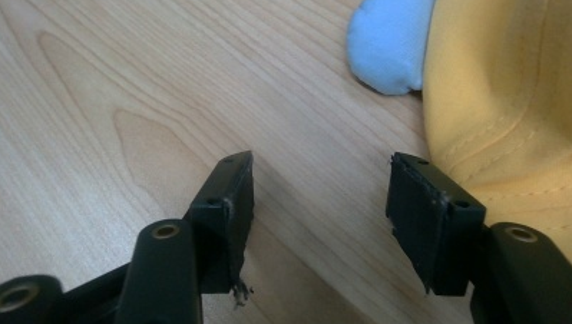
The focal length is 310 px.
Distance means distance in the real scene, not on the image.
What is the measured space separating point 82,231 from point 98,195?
0.013m

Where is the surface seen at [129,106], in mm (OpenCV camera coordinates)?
(-64, -23, 128)

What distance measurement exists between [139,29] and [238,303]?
0.126 metres

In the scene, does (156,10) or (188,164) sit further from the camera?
(156,10)

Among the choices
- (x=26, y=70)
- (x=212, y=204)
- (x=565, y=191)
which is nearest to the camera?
(x=212, y=204)

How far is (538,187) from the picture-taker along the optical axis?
0.352ft

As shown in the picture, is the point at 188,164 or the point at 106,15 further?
the point at 106,15

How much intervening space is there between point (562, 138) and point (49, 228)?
0.174 meters

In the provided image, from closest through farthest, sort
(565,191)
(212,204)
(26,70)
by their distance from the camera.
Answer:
(212,204) < (565,191) < (26,70)

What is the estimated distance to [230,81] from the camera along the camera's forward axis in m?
0.132

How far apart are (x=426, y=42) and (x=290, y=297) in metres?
0.106

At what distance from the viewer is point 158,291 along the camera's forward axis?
0.050 m

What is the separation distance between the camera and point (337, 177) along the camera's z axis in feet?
0.380

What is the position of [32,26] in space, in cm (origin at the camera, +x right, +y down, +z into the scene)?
(-11.7, -6.2, 14.4)

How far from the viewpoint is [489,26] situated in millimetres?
109

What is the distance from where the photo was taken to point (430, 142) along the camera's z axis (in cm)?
11.9

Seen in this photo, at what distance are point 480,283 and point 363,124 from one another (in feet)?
0.238

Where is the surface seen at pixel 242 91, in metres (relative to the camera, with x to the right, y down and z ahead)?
(-0.018, -0.029, 0.130)

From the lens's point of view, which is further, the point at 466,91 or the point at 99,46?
the point at 99,46

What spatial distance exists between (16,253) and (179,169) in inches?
2.38

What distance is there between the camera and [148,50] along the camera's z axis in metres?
0.138

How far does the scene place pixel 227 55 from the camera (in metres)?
0.137

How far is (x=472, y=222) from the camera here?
0.066 m
